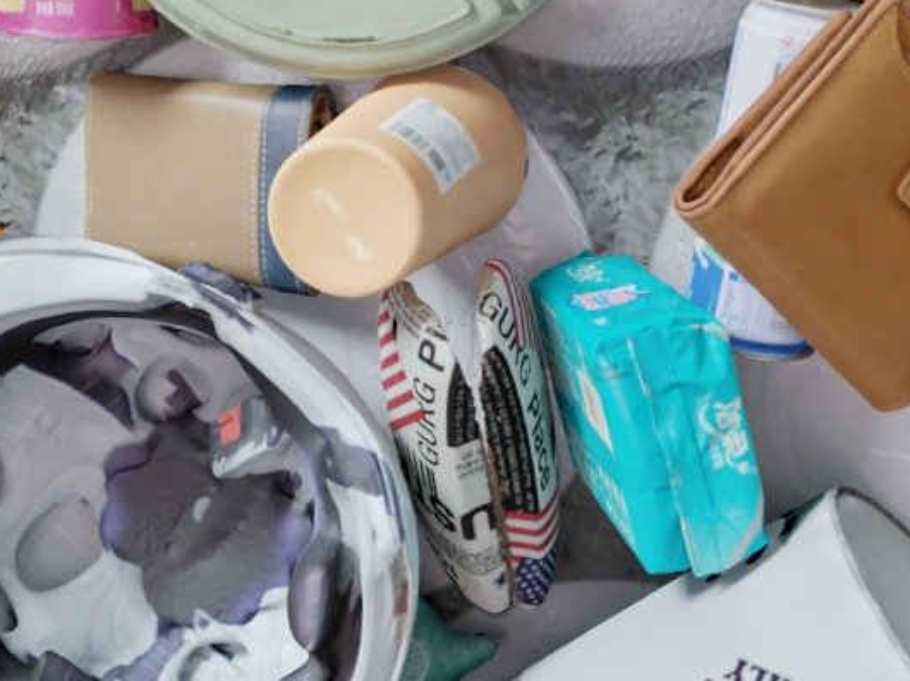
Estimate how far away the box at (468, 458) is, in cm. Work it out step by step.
Edges: (441, 265), (500, 614)
True size ≈ 14.1 cm
Apparent size = sqrt((500 - 441)^2 + (614 - 265)^2) = 354 px
Focal length ≈ 1580 px
Distance from the camera = focal length * true size / apparent size = 1580 * 14.1 / 354 = 62.9 cm
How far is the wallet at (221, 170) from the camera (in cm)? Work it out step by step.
Edges: (85, 113), (336, 113)
True size ≈ 10.8 cm
Apparent size = 336 - 85 = 251 px
Distance from the camera = focal length * true size / apparent size = 1580 * 10.8 / 251 = 68.0 cm
